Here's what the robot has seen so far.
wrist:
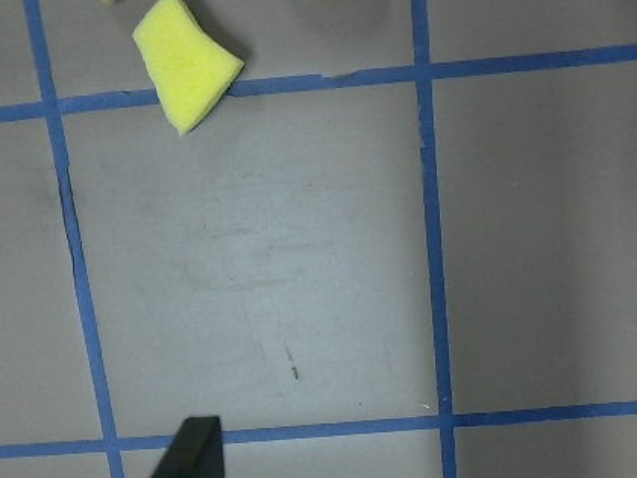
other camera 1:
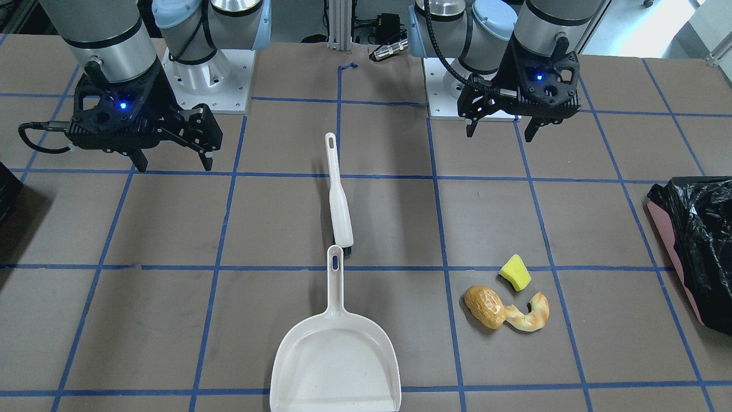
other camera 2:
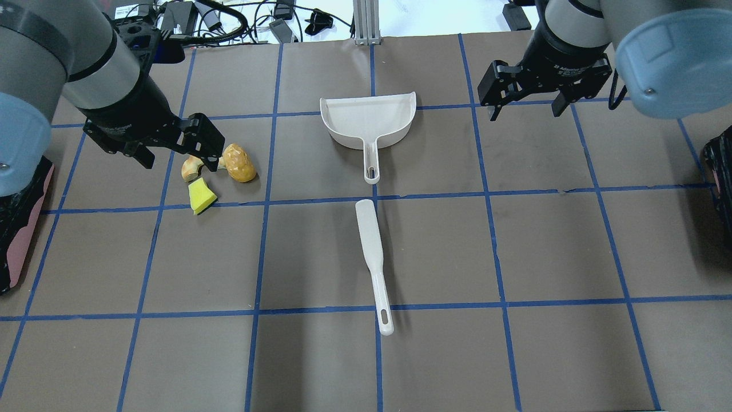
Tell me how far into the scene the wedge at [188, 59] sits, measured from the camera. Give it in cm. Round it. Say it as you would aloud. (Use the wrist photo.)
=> forty-three centimetres
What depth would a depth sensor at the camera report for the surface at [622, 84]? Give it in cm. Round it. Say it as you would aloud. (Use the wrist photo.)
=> forty-three centimetres
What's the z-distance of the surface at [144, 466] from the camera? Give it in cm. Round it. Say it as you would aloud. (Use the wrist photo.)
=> fifty centimetres
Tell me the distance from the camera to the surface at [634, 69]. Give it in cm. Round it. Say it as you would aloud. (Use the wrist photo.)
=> forty-three centimetres
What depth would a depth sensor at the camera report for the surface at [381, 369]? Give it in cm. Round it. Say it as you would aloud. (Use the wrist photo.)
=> forty-seven centimetres
